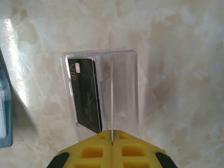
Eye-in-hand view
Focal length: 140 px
How far from the tips of my gripper is the dark credit card seen at <86, 94>?
6.8cm
